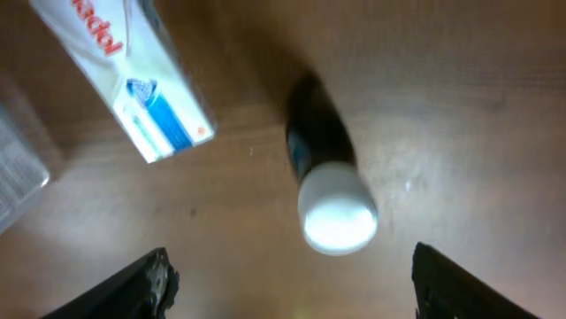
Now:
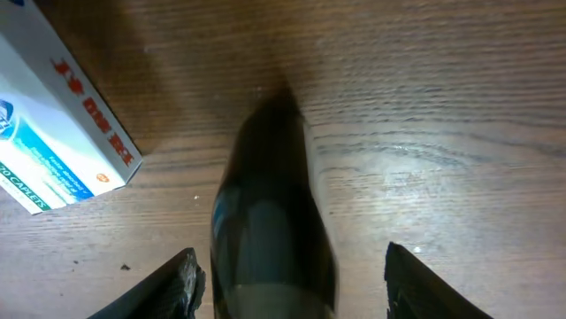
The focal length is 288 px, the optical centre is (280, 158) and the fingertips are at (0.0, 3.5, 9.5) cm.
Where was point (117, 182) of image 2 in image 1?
[209, 134]
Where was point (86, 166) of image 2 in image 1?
[192, 123]
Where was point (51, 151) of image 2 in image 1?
[174, 113]
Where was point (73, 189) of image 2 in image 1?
[181, 139]
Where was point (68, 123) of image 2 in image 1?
[186, 94]
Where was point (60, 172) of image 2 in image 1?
[175, 127]
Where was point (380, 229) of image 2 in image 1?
[381, 170]
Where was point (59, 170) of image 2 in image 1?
[175, 126]
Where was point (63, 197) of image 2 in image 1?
[173, 145]
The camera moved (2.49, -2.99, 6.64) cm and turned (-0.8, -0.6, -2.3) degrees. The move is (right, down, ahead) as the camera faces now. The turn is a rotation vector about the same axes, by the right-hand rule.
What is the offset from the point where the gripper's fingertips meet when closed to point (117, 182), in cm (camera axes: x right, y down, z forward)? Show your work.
In image 1: (209, 134)
Lens distortion: small
Corrected for the turn = (209, 134) rotated by (0.8, 0.6, 2.3) degrees = (213, 127)
Shift in x = 213 − 117 = 96 px
Pixels from centre = 213 − 280 = -67 px
Depth = (focal length × move right − pixels from centre × move ahead) / shift = (288 × 2.49 − (-67) × 6.64) / 96 = (717.12 − (-444.88)) / 96 = 1162 / 96 = 12.1 cm
Right of the camera = (x − centre x) × depth / focal length = (117 − 280) × 12.1 / 288 = -6.8 cm
Down from the camera = (y − centre y) × depth / focal length = (182 − 158) × 12.1 / 288 = 1.0 cm
Offset = (right, down, depth) − fingertips = (-6.8, 1.0, 12.1) − (0.0, 3.5, 9.5) = (-6.8, -2.5, 2.6) cm
Between the fingers? no
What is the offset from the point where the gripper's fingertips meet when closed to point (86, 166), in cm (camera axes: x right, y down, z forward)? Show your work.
In image 1: (192, 123)
Lens distortion: small
Corrected for the turn = (192, 123) rotated by (0.8, 0.6, 2.3) degrees = (197, 116)
Shift in x = 197 − 86 = 111 px
Pixels from centre = 197 − 280 = -83 px
Depth = (focal length × move right − pixels from centre × move ahead) / shift = (288 × 2.49 − (-83) × 6.64) / 111 = (717.12 − (-551.12)) / 111 = 1268.24 / 111 = 11.4 cm
Right of the camera = (x − centre x) × depth / focal length = (86 − 280) × 11.4 / 288 = -7.7 cm
Down from the camera = (y − centre y) × depth / focal length = (166 − 158) × 11.4 / 288 = 0.3 cm
Offset = (right, down, depth) − fingertips = (-7.7, 0.3, 11.4) − (0.0, 3.5, 9.5) = (-7.7, -3.2, 1.9) cm
Between the fingers? no
